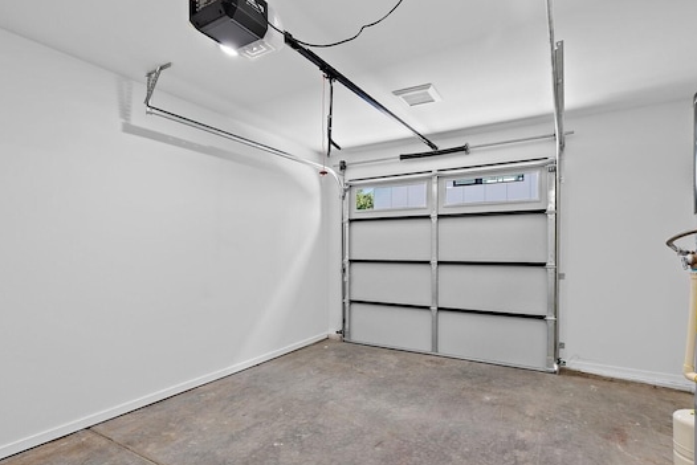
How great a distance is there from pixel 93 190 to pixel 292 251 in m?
2.28

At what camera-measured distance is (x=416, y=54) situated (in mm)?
2541

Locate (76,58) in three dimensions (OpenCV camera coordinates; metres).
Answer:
(-1.99, -1.27, 2.64)

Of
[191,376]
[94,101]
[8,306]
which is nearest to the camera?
[8,306]

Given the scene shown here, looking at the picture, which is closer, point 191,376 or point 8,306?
point 8,306

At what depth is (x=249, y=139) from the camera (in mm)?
4015

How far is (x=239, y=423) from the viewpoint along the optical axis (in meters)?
2.61

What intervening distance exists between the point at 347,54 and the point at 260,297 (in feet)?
8.94

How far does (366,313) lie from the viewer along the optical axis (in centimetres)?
491

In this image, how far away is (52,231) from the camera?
8.11 ft

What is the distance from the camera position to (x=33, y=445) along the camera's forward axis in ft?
7.52

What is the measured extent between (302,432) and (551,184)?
11.3 feet

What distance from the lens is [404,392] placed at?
3.16 meters

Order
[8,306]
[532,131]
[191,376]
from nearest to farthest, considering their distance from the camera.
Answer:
[8,306] < [191,376] < [532,131]

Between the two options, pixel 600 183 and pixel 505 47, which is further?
pixel 600 183

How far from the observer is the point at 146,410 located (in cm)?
285

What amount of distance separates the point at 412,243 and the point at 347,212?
109 cm

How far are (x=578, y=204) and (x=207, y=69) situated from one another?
12.4ft

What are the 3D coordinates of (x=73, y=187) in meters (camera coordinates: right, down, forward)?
(-2.00, -0.32, 2.59)

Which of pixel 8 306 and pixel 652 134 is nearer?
pixel 8 306

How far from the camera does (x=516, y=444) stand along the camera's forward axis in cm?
226

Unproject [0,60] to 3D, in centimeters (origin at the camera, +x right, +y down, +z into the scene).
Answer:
(-219, -108, 229)

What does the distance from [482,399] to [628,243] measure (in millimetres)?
2144
